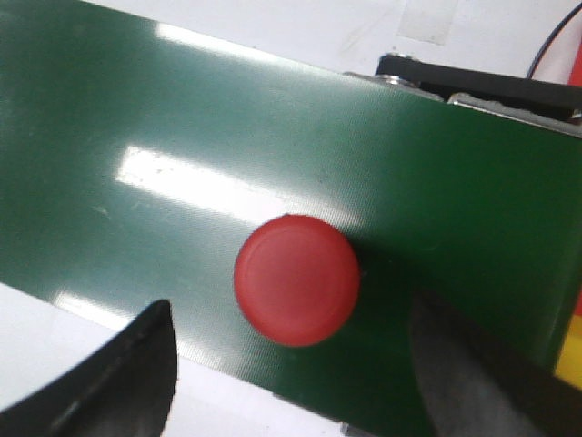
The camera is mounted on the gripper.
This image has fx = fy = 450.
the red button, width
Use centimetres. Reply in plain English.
Approximately 4.1 cm.
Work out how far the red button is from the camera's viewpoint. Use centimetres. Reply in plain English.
Roughly 14.6 cm.
